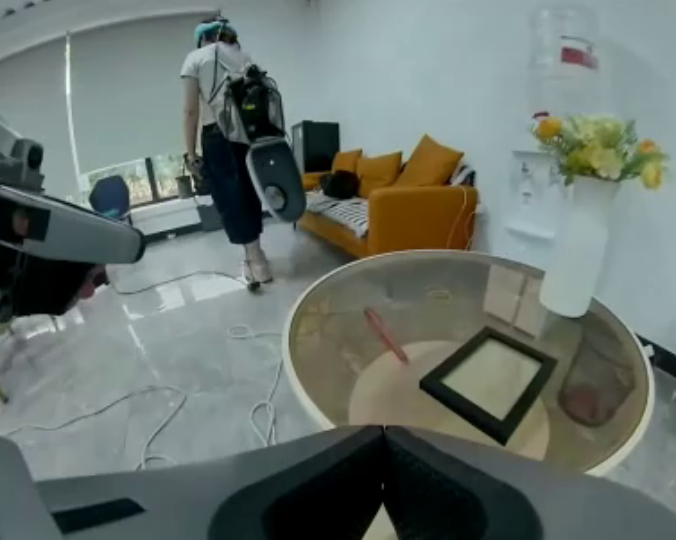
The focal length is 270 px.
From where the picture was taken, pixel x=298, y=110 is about 3.08m away.
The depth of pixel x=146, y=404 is 0.81m.
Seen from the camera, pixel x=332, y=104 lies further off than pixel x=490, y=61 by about 1.58m.
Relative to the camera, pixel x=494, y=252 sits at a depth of 1.33m.
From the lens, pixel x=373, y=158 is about 1.93m away.
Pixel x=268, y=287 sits 1.56m from the camera.
